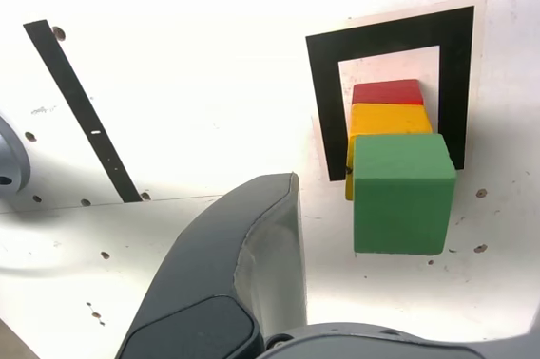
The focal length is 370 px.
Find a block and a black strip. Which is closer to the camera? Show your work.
Block: pixel (403, 172), depth ≈ 14.1 cm
Black strip: pixel (40, 32), depth ≈ 25.3 cm
Comparison: 14.1 < 25.3
Closer to the camera: block
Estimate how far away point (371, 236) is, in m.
0.155
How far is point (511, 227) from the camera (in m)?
0.290
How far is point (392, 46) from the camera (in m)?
0.226
